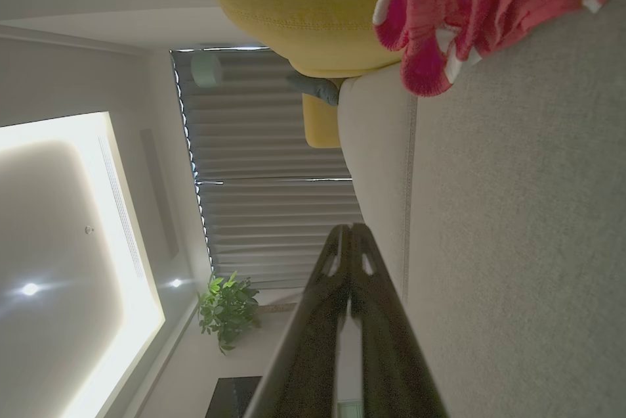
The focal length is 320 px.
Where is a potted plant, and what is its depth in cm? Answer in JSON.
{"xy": [229, 305], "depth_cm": 351.0}
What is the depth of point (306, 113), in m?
2.825
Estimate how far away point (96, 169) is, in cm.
274.3
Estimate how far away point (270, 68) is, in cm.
351.1
